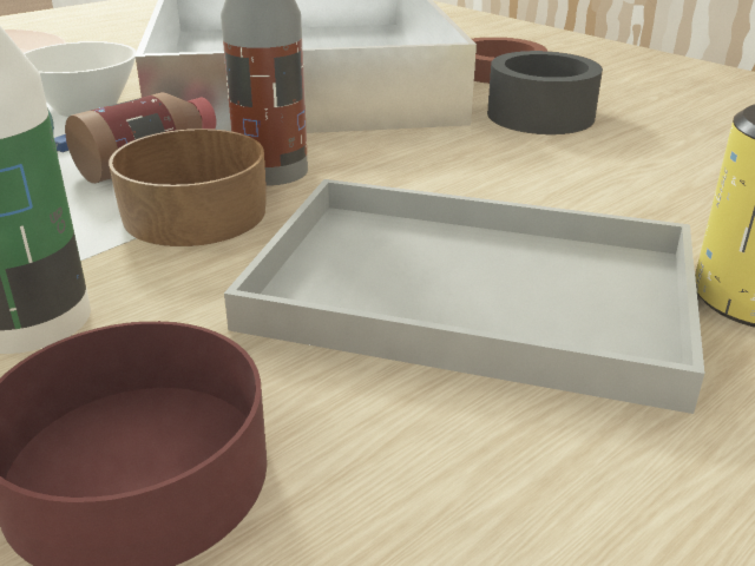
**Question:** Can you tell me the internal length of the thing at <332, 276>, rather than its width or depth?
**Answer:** Around 9.3 in.

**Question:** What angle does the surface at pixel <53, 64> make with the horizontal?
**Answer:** Around 63 degrees.

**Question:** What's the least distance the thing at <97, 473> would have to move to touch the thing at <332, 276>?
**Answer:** Around 2.2 in.

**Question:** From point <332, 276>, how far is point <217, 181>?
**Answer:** Around 3.9 in.

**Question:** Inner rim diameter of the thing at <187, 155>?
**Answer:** Around 3.9 in.

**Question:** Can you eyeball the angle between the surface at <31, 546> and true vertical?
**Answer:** Around 1 degree.

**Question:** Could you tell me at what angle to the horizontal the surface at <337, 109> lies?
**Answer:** Around 90 degrees.

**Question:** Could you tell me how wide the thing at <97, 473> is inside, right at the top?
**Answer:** Around 4.3 in.

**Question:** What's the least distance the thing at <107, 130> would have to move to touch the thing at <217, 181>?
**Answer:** Around 1.0 in.

